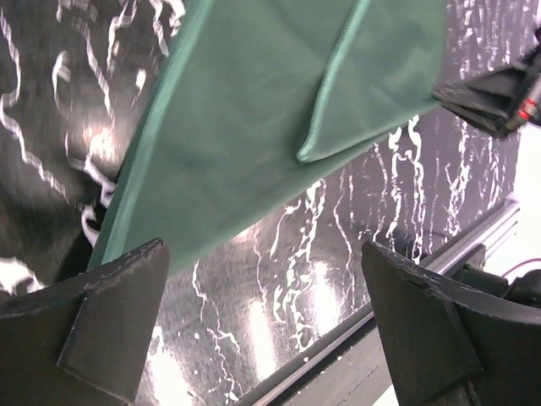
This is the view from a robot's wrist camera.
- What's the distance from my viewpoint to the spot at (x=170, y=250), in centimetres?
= 21.3
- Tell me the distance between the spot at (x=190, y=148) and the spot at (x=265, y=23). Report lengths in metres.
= 0.102
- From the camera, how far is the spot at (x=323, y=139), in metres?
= 0.275
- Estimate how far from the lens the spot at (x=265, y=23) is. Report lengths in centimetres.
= 22.5
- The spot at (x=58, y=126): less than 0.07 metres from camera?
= Nope
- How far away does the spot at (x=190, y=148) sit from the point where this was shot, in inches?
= 8.2
